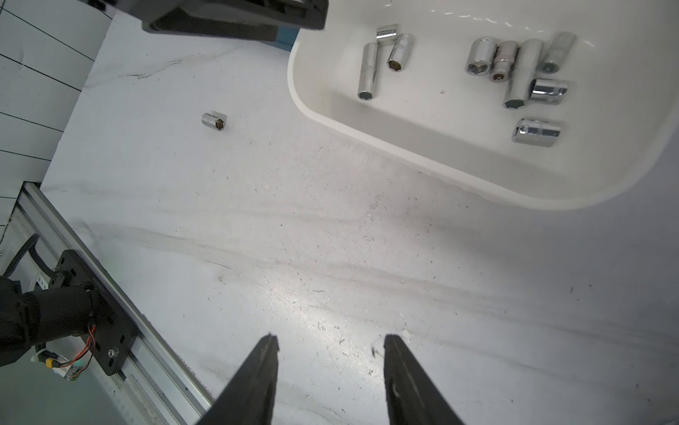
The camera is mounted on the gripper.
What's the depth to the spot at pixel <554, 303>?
Around 18 cm.
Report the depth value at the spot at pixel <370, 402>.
22 cm from the camera.
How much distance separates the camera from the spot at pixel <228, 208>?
29 cm.
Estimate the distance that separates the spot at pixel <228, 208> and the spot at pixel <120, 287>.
~21 cm
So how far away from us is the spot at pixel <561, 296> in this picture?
I'd estimate 18 cm.
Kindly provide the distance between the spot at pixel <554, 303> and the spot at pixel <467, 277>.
That's roughly 6 cm.
